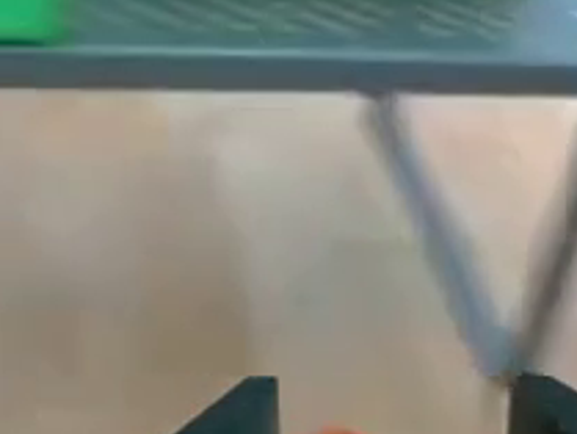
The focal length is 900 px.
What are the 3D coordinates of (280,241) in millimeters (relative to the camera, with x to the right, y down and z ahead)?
(-4, 13, 433)

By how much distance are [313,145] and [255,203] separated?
0.067 m

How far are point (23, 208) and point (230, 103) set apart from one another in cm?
15.0

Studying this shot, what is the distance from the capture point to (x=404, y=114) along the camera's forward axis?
543mm

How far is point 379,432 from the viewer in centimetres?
34.4

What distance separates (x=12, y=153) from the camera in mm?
467

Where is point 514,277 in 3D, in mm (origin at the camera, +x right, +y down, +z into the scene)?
(111, 30, 430)

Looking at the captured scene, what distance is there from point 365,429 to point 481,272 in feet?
0.398

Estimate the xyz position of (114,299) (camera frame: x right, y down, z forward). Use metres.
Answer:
(-0.076, 0.037, 0.388)

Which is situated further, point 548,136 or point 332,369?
point 548,136

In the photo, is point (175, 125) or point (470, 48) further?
point (175, 125)

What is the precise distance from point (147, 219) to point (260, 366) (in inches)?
4.30

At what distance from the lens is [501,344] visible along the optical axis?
0.386 metres

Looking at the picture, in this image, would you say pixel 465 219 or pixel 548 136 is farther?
pixel 548 136

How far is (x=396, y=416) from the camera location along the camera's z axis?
0.351 m

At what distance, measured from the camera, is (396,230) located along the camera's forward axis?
0.450 metres

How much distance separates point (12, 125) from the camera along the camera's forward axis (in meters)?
0.486

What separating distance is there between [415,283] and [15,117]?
24.0cm

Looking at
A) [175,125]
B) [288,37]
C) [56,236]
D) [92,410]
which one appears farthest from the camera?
[175,125]

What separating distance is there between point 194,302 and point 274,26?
0.157 m

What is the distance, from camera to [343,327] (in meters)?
0.390

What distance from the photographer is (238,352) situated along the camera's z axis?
1.218 ft

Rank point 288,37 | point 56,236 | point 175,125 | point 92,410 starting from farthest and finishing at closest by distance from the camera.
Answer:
point 175,125, point 56,236, point 92,410, point 288,37
